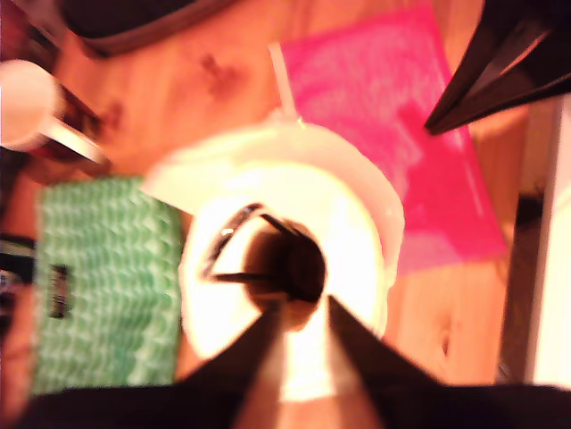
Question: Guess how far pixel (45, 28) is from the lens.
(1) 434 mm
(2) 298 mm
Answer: 1

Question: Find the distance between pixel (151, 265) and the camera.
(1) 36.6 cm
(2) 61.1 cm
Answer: 1

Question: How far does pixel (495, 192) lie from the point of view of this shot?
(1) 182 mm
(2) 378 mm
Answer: 2

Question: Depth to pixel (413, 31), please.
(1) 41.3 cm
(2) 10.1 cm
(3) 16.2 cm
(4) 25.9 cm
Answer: 1

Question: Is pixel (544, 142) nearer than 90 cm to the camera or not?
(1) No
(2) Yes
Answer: 2

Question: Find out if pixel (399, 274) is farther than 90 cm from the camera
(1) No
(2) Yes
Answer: 1

